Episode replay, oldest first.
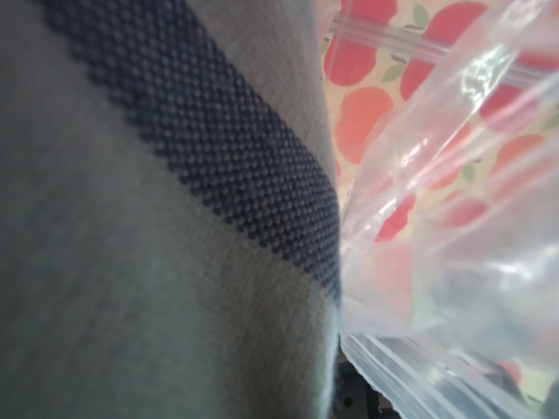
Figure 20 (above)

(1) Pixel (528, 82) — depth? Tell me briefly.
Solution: 54.9cm or so.
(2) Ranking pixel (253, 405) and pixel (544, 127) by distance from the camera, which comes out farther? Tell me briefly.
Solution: Pixel (544, 127), I'd say.
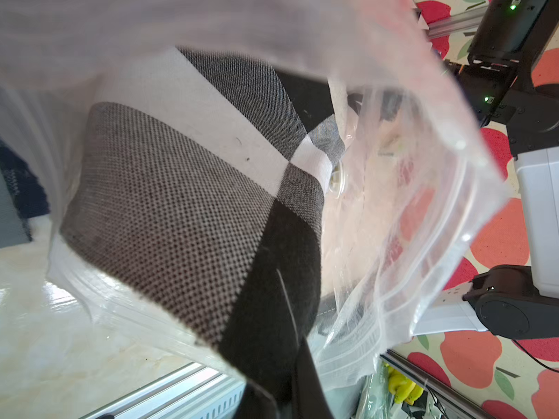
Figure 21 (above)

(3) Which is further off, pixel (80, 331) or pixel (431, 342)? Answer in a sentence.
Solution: Pixel (431, 342) is deeper.
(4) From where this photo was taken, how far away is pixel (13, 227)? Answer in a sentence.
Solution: The camera is 18.7cm from pixel (13, 227).
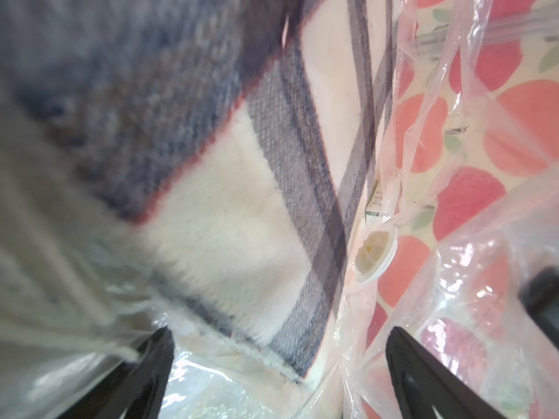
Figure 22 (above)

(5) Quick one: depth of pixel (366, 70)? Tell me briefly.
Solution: Estimated at 16.3cm.
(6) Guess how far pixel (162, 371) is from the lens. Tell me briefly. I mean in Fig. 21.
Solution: 32.6cm, roughly.
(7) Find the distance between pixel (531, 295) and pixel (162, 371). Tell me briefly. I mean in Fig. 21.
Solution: Around 48.8cm, point to point.
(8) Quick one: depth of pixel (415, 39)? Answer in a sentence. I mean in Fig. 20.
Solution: It's roughly 53.6cm from the lens.
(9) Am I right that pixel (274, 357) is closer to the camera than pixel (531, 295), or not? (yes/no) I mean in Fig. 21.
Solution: yes
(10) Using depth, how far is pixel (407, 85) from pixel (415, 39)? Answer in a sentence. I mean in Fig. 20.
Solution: I get 9.3cm.
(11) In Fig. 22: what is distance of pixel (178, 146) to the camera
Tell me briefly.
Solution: 4.9cm, roughly.
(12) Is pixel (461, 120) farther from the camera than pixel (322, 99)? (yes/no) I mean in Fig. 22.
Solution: yes
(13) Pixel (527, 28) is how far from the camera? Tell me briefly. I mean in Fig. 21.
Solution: 21.1cm.
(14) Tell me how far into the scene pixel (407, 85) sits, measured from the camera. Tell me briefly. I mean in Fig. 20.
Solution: About 57.2cm from the camera.
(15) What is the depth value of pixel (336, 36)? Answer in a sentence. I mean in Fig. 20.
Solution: It's 57.6cm away.
